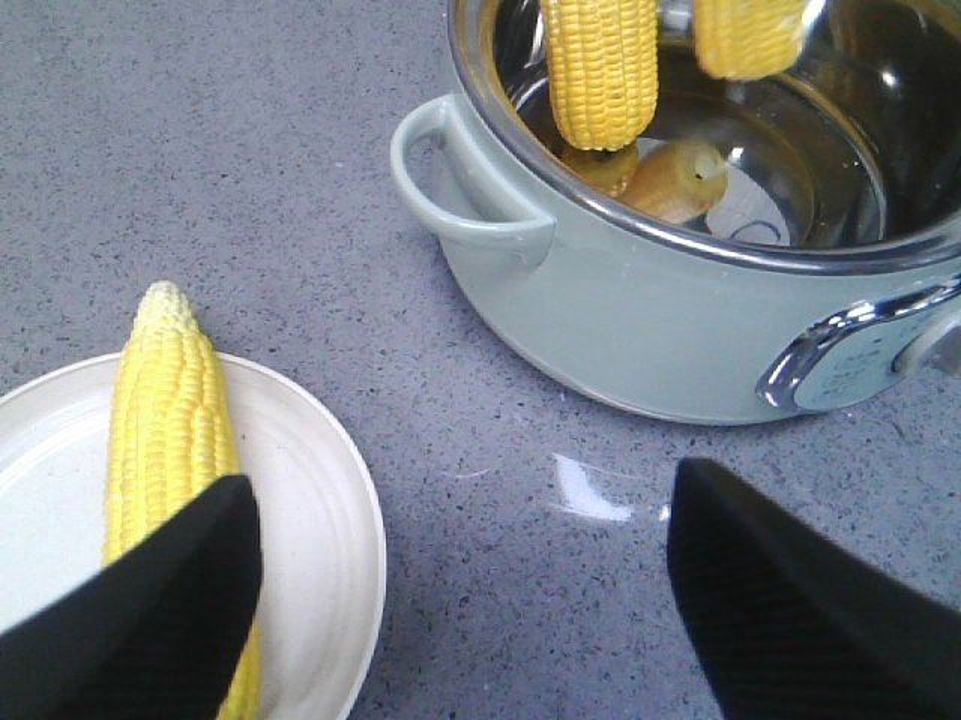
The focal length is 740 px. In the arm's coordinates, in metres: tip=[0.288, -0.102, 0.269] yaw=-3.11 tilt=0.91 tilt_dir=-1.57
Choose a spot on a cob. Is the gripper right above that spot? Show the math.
Cob: pixel (602, 41)
Where the gripper would land: (435, 663)
Error right in the image ≈ 0.065 m
Error up in the image ≈ 0.235 m
Image right, in the arm's axes = (cos(yaw), sin(yaw)) = (cos(-3.11), sin(-3.11)) = (-1.000, -0.032)
Image up, in the arm's axes = (-sin(yaw), cos(yaw)) = (0.032, -1.000)
Move = error right · image right + error up · image up = 0.065 · (-1.000, -0.032) + 0.235 · (0.032, -1.000) = (-0.057, -0.237) m
New position = tip + move = (0.288, -0.102) + (-0.057, -0.237) = (0.231, -0.339) m
Distance to move = √((-0.057)² + (-0.237)²) = 0.244 m
Lined up (within 0.02 m)? 0.244 ≥ 0.02, so no
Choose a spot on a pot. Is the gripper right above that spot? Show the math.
Pot: pixel (786, 306)
Where the gripper would land: (435, 663)
Error right in the image ≈ 0.111 m
Error up in the image ≈ 0.097 m
Image right, in the arm's axes = (cos(yaw), sin(yaw)) = (cos(-3.11), sin(-3.11)) = (-1.000, -0.032)
Image up, in the arm's axes = (-sin(yaw), cos(yaw)) = (0.032, -1.000)
Move = error right · image right + error up · image up = 0.111 · (-1.000, -0.032) + 0.097 · (0.032, -1.000) = (-0.108, -0.101) m
New position = tip + move = (0.288, -0.102) + (-0.108, -0.101) = (0.180, -0.203) m
Distance to move = √((-0.108)² + (-0.101)²) = 0.148 m
Lined up (within 0.02 m)? 0.148 ≥ 0.02, so no
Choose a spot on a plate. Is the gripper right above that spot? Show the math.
Plate: pixel (322, 524)
Where the gripper would land: (435, 663)
Error right in the image ≈ -0.047 m
Error up in the image ≈ 0.052 m
Image right, in the arm's axes = (cos(yaw), sin(yaw)) = (cos(-3.11), sin(-3.11)) = (-1.000, -0.032)
Image up, in the arm's axes = (-sin(yaw), cos(yaw)) = (0.032, -1.000)
Move = error right · image right + error up · image up = -0.047 · (-1.000, -0.032) + 0.052 · (0.032, -1.000) = (0.049, -0.050) m
New position = tip + move = (0.288, -0.102) + (0.049, -0.050) = (0.337, -0.152) m
Distance to move = √(0.049² + (-0.050)²) = 0.070 m
Lined up (within 0.02 m)? 0.070 ≥ 0.02, so no
